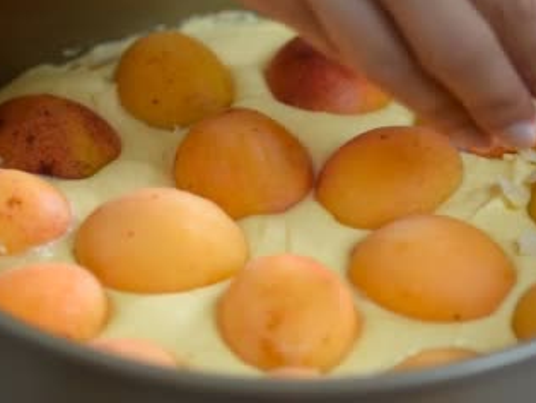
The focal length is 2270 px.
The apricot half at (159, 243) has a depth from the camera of 55.7 centimetres.
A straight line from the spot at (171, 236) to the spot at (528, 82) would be 9.6 centimetres long.
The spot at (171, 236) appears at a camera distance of 55.7 centimetres.
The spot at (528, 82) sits 53.2 centimetres from the camera.
